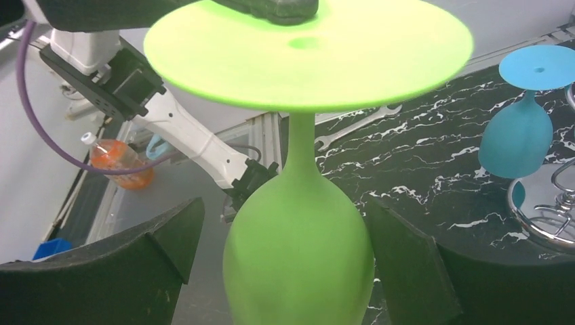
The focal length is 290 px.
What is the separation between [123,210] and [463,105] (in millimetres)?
903

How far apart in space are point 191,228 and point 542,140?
0.448 m

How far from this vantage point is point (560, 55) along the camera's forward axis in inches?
12.81

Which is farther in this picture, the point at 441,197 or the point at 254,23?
the point at 441,197

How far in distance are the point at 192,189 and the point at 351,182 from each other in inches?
16.39

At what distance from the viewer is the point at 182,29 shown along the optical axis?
0.231 ft

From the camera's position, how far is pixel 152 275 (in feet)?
0.306

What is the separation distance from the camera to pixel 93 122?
124.9 cm

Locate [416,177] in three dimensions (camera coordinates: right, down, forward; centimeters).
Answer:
(24.9, 2.2, 56.7)

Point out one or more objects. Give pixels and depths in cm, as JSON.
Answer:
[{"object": "bowl", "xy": [298, 264], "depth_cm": 10.9}]

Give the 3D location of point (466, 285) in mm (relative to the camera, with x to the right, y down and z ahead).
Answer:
(42, 28, 69)

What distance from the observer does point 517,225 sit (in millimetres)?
456

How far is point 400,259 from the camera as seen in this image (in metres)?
0.101

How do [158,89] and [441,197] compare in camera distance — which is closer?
[158,89]

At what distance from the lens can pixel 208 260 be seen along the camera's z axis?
0.621 metres

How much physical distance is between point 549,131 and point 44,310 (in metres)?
0.503

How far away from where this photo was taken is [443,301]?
7.6cm
